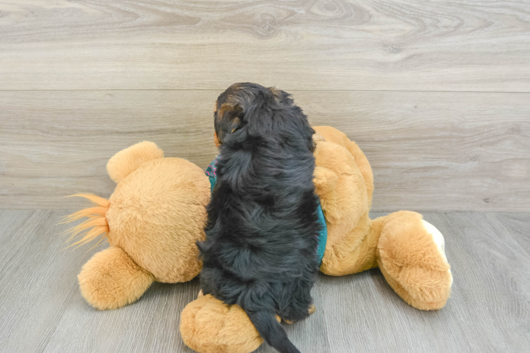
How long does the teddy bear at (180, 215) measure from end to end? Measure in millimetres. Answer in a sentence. The true length of the teddy bear at (180, 215), not its pixel size, is 560 millimeters.
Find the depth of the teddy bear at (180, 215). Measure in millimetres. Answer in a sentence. Seen from the camera, the teddy bear at (180, 215) lies at a depth of 691 millimeters.
